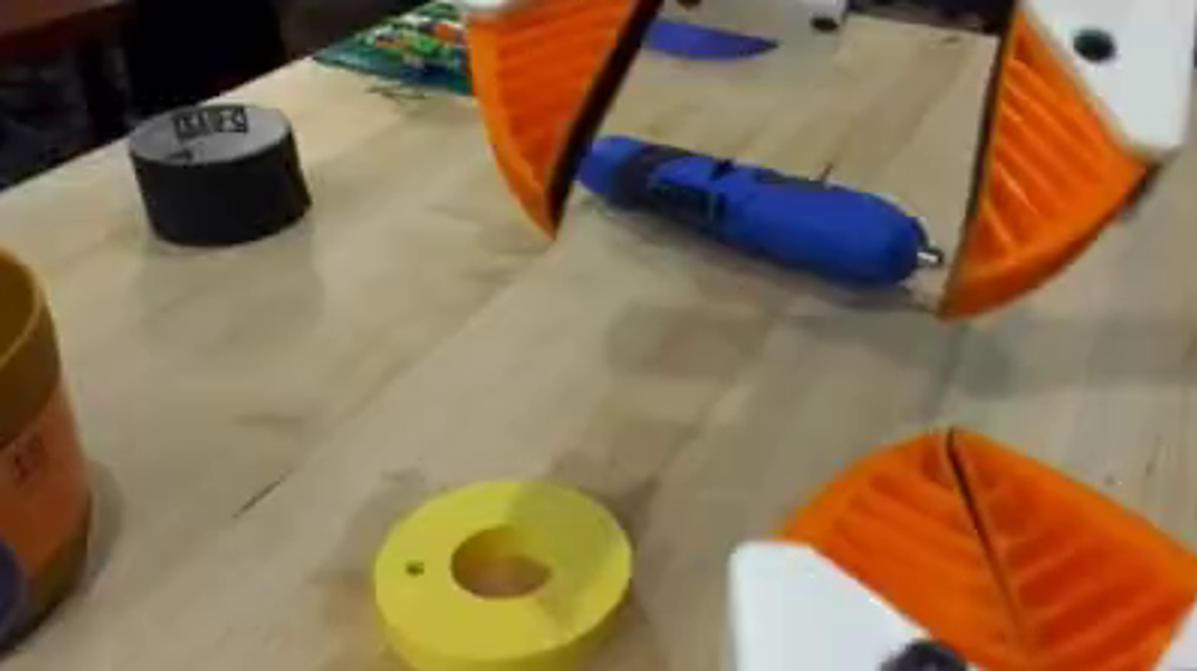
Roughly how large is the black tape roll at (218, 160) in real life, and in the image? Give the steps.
Physical size ≈ 8.2 cm
Edge pixels: (143, 194), (297, 153)
Size in the image = sqrt((297 - 143)^2 + (194 - 153)^2) = 159 px
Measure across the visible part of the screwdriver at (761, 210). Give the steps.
Physical size ≈ 4.4 cm
Edge pixels: (751, 254), (771, 172)
Size in the image = sqrt((771 - 751)^2 + (254 - 172)^2) = 84 px
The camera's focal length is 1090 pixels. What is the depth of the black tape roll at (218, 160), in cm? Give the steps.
Distance = focal length * physical size / size in the image = 1090 * 8.2 / 159 = 56.2 cm
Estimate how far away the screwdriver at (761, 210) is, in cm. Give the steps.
Distance = focal length * physical size / size in the image = 1090 * 4.4 / 84 = 57.1 cm
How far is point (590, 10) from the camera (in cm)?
27.1
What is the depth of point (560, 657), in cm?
35.5
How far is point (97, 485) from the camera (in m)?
0.43
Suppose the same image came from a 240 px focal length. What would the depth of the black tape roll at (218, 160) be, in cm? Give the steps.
Distance = focal length * physical size / size in the image = 240 * 8.2 / 159 = 12.4 cm
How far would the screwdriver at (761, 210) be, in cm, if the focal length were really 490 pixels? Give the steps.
Distance = focal length * physical size / size in the image = 490 * 4.4 / 84 = 25.7 cm
